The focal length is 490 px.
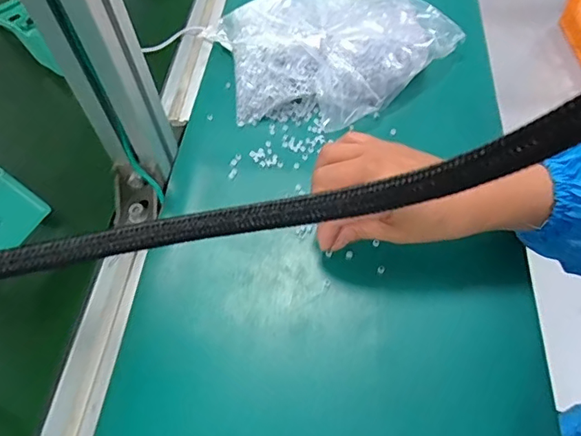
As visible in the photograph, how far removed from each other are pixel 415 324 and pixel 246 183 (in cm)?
18.5

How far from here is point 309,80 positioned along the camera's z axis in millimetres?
469

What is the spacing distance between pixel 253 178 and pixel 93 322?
0.172 m

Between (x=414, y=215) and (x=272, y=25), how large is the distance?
0.258 m

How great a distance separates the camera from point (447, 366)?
351mm

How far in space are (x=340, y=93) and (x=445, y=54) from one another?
0.135m

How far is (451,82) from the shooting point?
0.509 meters

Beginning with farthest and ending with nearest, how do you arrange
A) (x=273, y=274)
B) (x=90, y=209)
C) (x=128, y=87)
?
(x=90, y=209)
(x=273, y=274)
(x=128, y=87)

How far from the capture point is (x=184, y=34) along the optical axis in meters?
0.553

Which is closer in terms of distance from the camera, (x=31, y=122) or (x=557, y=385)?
(x=31, y=122)

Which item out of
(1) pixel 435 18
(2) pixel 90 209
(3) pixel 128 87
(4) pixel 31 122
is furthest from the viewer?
(4) pixel 31 122

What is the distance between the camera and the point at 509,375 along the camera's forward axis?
0.343 meters

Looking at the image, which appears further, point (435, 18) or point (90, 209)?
point (435, 18)

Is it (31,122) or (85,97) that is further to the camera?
(31,122)

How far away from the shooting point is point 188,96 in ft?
1.638

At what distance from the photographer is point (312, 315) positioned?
370 millimetres

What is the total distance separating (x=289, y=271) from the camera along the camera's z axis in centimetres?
38.4

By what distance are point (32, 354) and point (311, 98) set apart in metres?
0.319

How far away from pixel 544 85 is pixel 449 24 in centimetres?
118.4

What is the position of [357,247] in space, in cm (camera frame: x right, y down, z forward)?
(5.4, 2.3, 39.3)

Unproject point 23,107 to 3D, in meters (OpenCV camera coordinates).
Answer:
(-0.318, -0.133, 0.590)

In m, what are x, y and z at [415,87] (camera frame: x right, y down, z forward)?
(0.129, -0.134, 0.493)

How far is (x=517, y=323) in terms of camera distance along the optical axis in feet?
1.175
